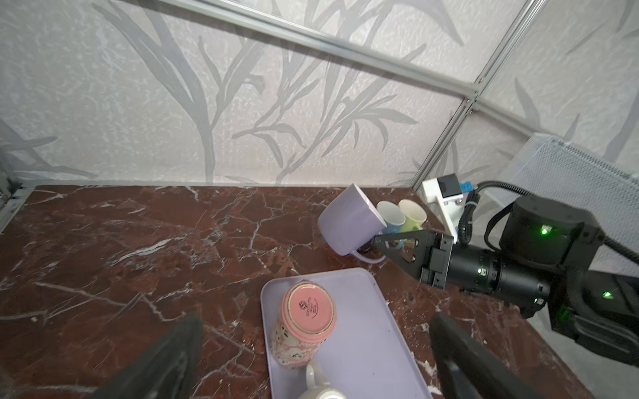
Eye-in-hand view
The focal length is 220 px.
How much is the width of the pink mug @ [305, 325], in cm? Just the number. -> 7.2
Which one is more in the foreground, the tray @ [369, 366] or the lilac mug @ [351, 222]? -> lilac mug
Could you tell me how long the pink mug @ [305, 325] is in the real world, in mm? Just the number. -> 130
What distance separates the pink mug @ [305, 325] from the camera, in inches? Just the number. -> 12.5
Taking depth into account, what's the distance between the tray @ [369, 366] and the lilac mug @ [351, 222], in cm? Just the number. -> 26.4
